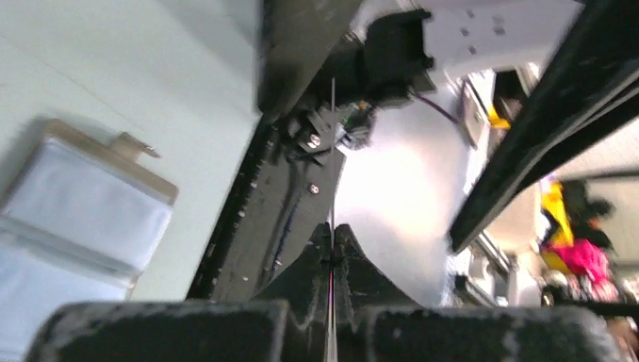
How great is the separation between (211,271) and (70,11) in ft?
0.745

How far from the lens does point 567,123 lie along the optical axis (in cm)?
8.5

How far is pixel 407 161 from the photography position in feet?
2.156

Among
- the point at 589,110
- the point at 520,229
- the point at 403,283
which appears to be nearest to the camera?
the point at 589,110

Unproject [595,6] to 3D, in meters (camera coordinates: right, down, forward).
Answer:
(0.053, -0.034, 0.074)

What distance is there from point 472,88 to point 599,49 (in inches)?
34.80

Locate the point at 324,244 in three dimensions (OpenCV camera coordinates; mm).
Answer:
(2, 19, 118)

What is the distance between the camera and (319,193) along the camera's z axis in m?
0.475

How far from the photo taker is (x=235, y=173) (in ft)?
1.287

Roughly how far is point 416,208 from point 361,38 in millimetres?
286

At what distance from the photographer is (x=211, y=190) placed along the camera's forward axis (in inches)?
14.62

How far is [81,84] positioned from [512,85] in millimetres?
1448

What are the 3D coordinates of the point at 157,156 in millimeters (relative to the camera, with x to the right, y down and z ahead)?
(-130, -19, 334)

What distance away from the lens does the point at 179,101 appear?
0.353 meters

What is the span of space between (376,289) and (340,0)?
10.6cm

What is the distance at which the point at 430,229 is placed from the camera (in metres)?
0.703

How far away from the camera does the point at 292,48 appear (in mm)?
139

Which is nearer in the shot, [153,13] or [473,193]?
[473,193]

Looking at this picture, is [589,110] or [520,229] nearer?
[589,110]

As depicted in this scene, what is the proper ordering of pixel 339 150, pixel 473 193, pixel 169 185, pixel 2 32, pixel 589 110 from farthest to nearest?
pixel 339 150 → pixel 169 185 → pixel 2 32 → pixel 473 193 → pixel 589 110

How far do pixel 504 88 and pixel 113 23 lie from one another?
4.769 feet

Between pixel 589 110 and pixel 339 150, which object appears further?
pixel 339 150

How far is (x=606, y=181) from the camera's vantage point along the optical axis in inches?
145.59
